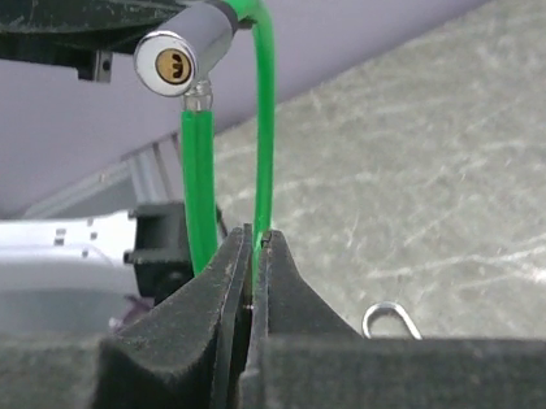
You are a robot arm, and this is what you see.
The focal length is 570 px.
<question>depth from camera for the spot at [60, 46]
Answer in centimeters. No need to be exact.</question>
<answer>Close to 27 centimeters.</answer>
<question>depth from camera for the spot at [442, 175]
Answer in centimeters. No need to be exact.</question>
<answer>Close to 63 centimeters.</answer>
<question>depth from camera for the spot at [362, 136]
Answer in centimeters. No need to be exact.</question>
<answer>Close to 71 centimeters.</answer>
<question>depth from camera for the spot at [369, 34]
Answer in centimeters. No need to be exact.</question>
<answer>Close to 80 centimeters.</answer>
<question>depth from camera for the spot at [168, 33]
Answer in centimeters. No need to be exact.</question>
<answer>Close to 17 centimeters.</answer>
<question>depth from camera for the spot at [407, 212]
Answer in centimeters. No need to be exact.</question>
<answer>Close to 62 centimeters.</answer>
